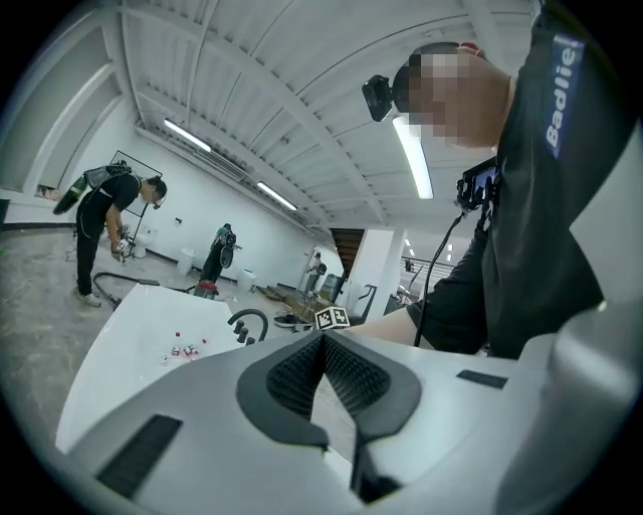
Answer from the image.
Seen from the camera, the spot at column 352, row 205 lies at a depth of 3.50 m.
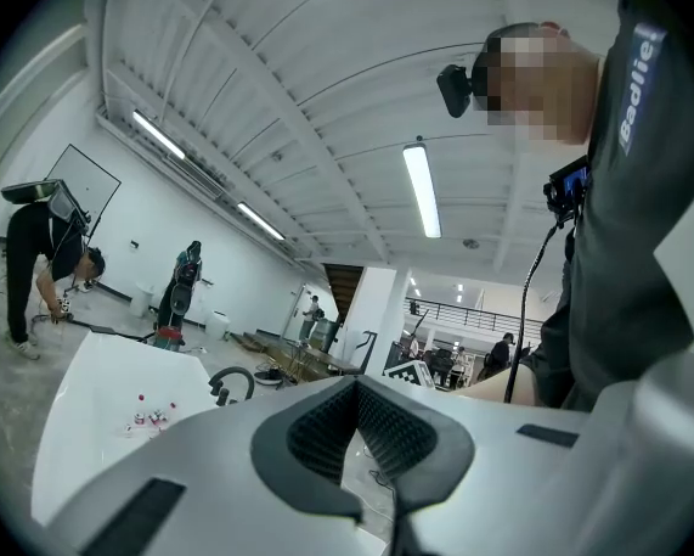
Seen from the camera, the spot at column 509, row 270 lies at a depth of 2.46 m.
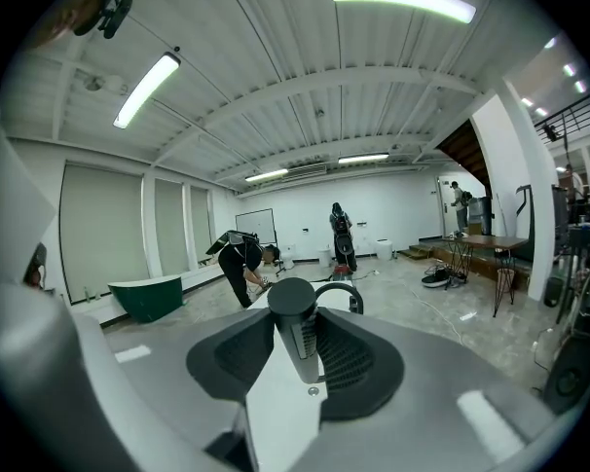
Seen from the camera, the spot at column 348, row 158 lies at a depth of 3.03 m.
